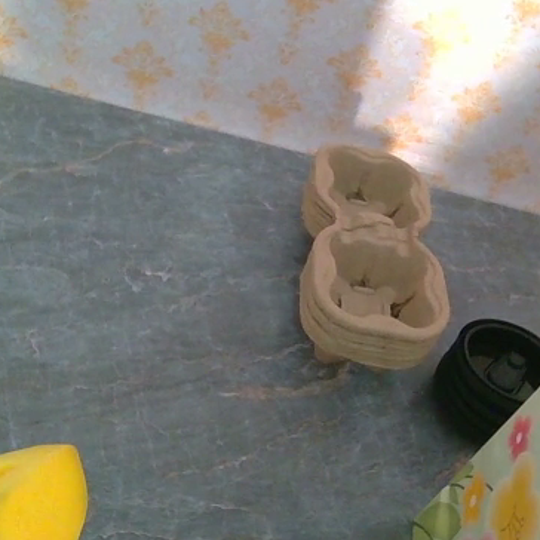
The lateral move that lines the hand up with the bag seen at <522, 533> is 8 cm to the right.
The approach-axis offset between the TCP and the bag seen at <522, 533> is 10 cm.
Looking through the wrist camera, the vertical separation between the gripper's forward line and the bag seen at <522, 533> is 14 cm down.
